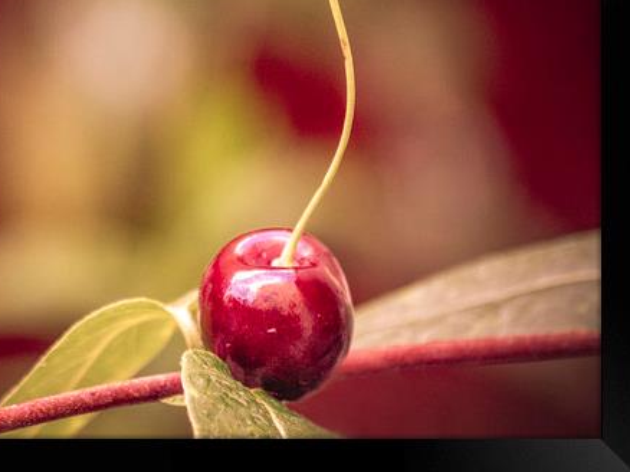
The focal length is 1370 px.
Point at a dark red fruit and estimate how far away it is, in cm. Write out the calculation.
Position in the image: (276, 312)
Endpoints: (239, 236), (312, 389)
Span in the image = √((312 − 239)² + (389 − 236)²) = 170 px
Actual span ≈ 2.1 cm
Depth = focal length × actual span / span in the image = 1370 × 2.1 / 170 = 16.9 cm
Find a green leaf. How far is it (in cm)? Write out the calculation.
Position in the image: (492, 297)
Endpoints: (354, 331), (599, 274)
Span in the image = √((599 − 354)² + (331 − 274)²) = 252 px
Actual span ≈ 3.8 cm
Depth = focal length × actual span / span in the image = 1370 × 3.8 / 252 = 20.7 cm
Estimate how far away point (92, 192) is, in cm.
22.7
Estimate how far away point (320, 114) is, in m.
0.216
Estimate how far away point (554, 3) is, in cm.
22.8
